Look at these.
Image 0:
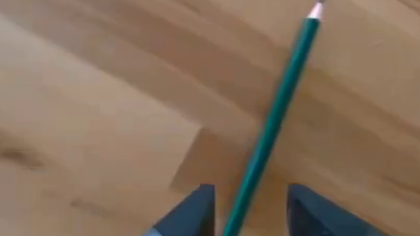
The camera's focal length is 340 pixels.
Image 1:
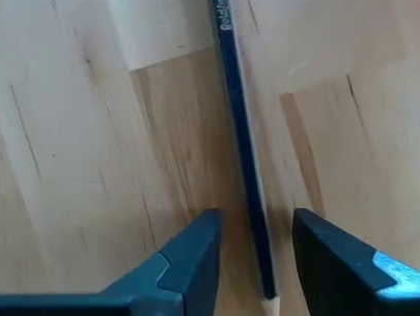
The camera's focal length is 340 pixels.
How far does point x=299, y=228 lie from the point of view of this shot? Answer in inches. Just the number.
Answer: 3.7
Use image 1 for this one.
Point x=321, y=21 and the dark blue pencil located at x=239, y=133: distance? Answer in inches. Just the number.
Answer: 1.8
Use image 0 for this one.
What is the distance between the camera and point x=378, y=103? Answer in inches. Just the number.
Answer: 6.4
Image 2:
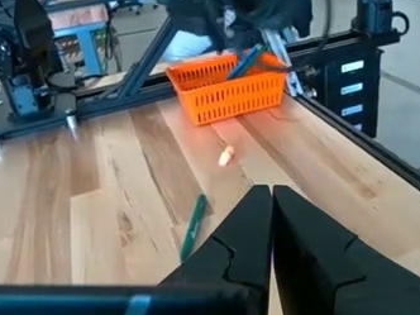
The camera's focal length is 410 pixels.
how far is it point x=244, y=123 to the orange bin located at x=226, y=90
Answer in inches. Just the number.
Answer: 2.0
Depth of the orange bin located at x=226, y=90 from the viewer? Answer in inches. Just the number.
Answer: 20.7
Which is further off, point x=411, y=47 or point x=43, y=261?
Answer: point x=411, y=47
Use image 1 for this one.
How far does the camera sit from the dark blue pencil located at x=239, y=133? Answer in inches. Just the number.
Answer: 4.2
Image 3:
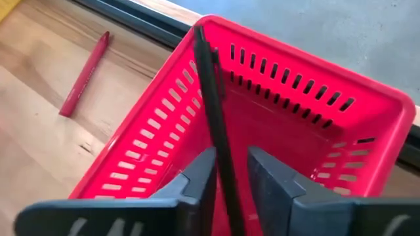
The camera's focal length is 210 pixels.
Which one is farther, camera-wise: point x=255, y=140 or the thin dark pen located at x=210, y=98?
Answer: point x=255, y=140
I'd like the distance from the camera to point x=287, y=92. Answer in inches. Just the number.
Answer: 5.2
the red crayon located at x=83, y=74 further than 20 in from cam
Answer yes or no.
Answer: No
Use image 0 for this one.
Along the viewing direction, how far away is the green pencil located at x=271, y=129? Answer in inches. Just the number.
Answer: 6.3
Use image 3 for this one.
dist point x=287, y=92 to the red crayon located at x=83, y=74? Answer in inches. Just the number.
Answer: 7.0
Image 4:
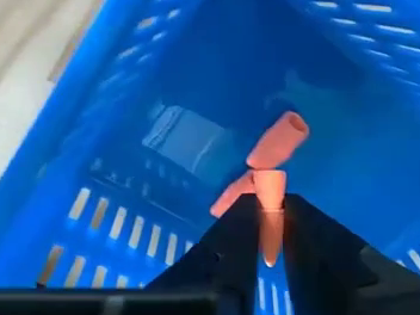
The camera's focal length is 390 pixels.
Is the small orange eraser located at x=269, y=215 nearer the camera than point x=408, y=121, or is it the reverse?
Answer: small orange eraser located at x=269, y=215
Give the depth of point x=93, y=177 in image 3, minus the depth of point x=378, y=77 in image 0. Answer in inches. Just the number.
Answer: -2.3
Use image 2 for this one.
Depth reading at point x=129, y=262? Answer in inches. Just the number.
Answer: 13.9
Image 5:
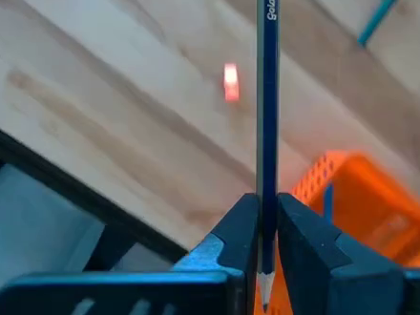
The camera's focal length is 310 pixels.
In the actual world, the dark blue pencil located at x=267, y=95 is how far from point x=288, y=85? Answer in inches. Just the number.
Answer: 6.0
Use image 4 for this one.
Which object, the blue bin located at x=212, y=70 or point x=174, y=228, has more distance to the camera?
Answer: point x=174, y=228
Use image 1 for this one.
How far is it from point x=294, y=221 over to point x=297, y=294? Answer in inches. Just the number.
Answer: 1.1
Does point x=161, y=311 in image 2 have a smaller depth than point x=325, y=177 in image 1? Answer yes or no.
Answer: Yes
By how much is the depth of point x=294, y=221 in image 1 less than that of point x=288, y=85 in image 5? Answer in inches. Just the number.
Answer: 5.3
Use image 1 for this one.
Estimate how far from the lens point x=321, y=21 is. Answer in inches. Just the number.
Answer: 4.3
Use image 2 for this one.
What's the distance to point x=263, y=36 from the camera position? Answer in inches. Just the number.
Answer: 24.2
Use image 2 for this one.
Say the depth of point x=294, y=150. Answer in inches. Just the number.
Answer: 18.3
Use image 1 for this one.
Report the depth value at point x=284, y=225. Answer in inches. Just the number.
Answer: 4.3
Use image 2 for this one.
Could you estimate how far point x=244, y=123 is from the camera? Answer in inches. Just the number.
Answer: 21.2
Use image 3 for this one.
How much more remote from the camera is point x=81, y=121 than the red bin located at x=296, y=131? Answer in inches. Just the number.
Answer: 1.4
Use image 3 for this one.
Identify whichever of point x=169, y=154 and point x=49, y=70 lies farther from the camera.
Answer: point x=49, y=70
